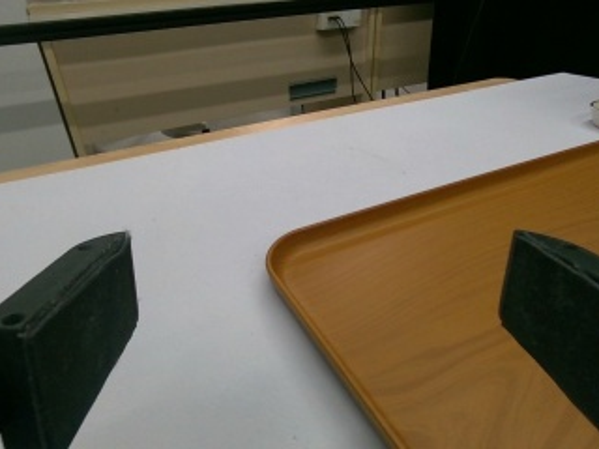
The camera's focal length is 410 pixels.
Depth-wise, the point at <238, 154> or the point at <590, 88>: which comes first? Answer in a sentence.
Out of the point at <238, 154> and the point at <590, 88>, closest to the camera is the point at <238, 154>.
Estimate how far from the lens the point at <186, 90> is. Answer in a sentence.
Relative to the camera, the point at <186, 90> sits at a depth of 1353 mm.
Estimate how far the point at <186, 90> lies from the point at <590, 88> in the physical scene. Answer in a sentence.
Going straight from the point at <590, 88> to the point at <186, 90> covers 1138 mm.
